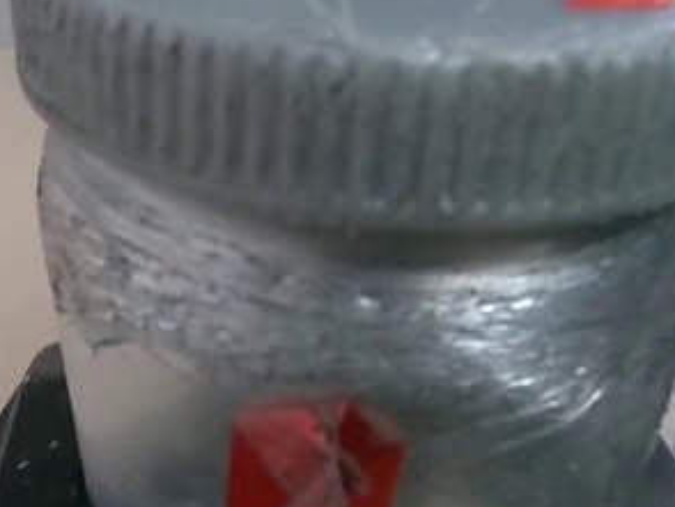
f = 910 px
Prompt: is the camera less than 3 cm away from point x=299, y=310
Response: No.

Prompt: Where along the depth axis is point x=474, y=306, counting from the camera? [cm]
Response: 5.4

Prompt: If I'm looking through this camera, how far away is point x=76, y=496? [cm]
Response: 6.3

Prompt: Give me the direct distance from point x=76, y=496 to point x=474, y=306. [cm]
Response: 3.2

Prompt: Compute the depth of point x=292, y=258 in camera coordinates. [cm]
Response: 5.2

